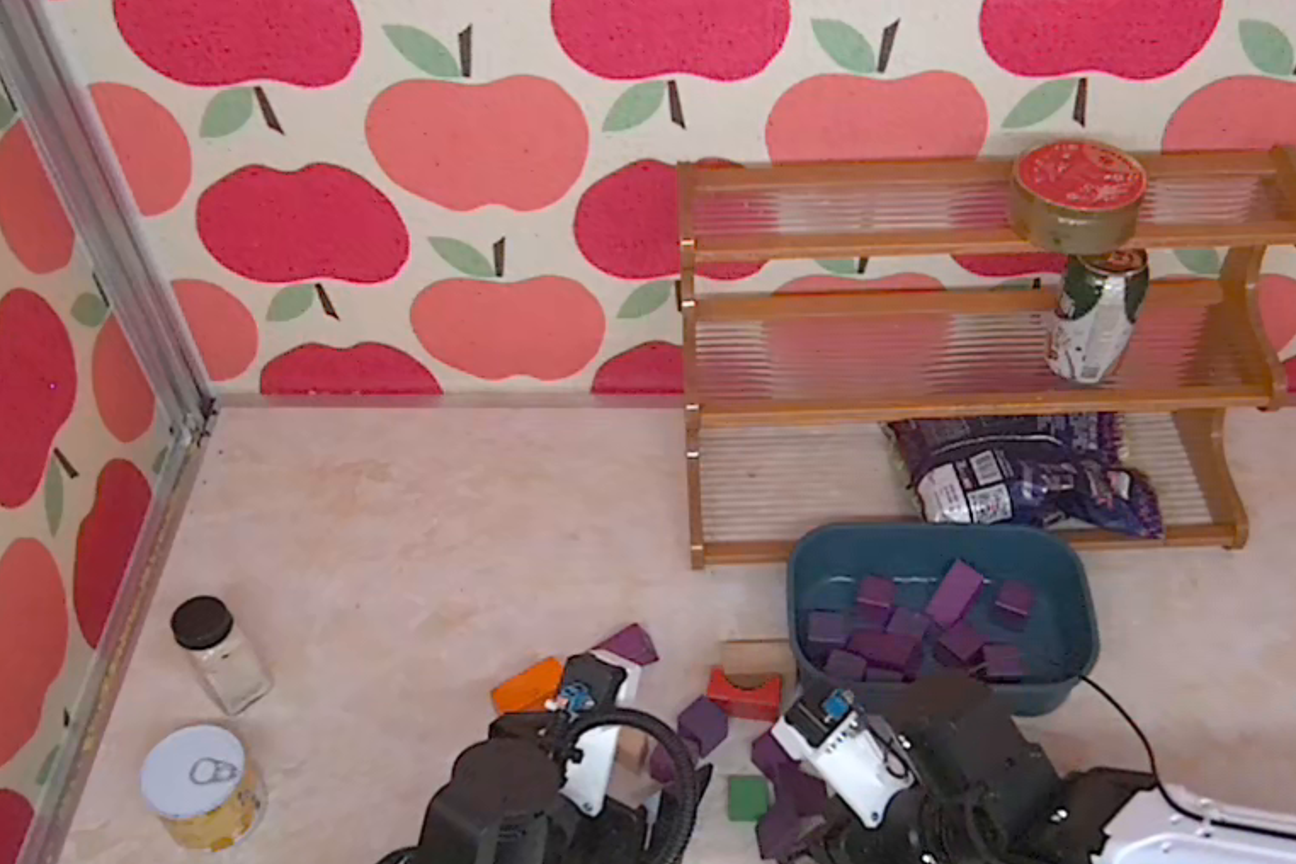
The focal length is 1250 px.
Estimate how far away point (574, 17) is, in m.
0.983
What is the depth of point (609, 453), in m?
1.196
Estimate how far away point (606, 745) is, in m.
0.738
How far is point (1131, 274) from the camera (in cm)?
95.4
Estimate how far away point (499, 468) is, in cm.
118.7
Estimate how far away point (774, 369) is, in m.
1.265
